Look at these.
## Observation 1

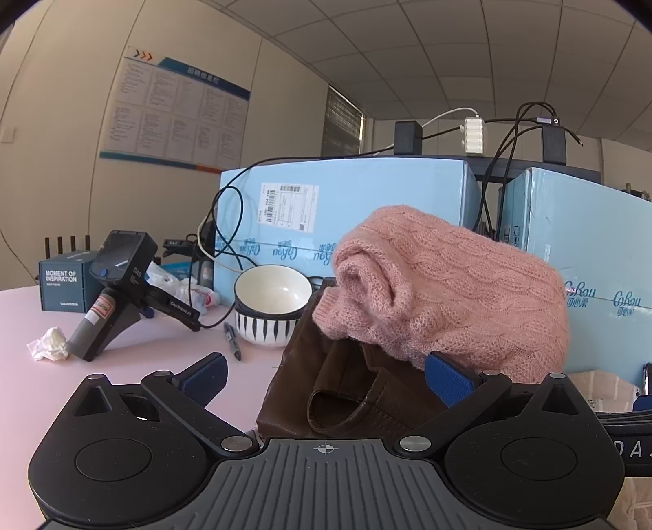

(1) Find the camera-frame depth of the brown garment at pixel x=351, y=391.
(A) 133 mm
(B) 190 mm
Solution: (B)
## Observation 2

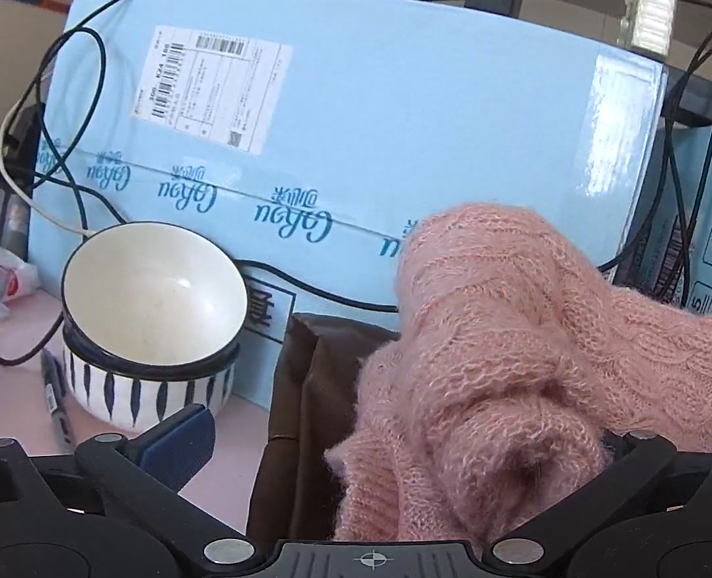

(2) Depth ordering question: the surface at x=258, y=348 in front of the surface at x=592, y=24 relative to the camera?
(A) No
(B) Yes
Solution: (B)
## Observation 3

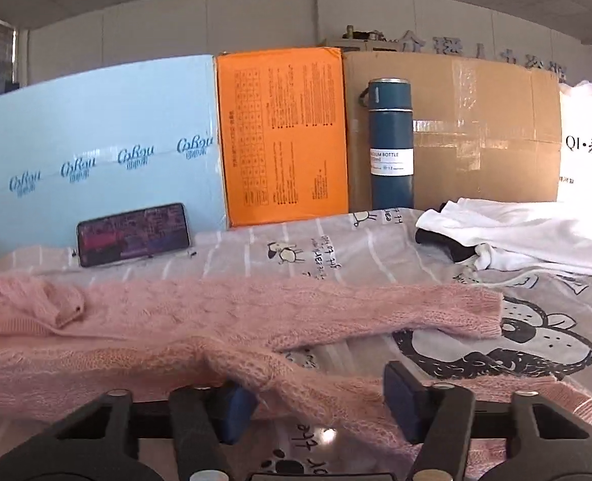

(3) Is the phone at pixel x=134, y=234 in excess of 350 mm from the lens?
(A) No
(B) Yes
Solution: (B)
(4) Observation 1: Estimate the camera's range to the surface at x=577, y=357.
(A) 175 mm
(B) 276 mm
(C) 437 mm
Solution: (B)
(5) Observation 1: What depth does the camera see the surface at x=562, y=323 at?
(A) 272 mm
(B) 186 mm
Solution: (B)
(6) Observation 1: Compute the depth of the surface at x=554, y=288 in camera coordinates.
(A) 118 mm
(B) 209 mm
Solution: (B)
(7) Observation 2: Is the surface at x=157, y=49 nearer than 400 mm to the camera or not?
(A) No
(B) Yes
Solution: (B)
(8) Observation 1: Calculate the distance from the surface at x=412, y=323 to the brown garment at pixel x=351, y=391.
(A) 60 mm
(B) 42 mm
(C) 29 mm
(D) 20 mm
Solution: (A)
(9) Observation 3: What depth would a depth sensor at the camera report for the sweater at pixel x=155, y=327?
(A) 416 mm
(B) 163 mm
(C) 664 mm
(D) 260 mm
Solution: (D)
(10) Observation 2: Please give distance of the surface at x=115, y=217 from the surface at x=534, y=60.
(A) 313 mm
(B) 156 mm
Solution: (A)
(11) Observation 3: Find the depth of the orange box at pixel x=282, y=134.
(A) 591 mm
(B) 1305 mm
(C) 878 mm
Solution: (A)
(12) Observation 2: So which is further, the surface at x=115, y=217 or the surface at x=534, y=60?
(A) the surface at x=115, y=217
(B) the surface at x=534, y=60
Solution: (A)
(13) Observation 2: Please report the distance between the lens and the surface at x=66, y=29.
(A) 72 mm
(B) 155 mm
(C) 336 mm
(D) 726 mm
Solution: (C)
